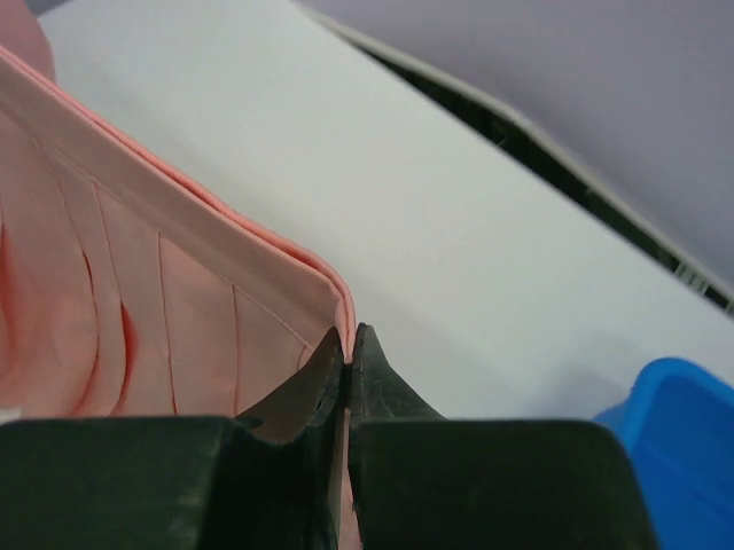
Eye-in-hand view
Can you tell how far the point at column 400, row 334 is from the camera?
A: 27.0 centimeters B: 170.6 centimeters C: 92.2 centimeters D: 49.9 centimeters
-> D
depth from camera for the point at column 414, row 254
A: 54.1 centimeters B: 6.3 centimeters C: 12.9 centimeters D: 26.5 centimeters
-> A
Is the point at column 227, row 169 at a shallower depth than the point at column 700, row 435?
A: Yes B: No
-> B
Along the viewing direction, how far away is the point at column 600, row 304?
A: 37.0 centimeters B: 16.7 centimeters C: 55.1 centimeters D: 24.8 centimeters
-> C
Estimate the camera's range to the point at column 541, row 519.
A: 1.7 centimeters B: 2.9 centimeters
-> B
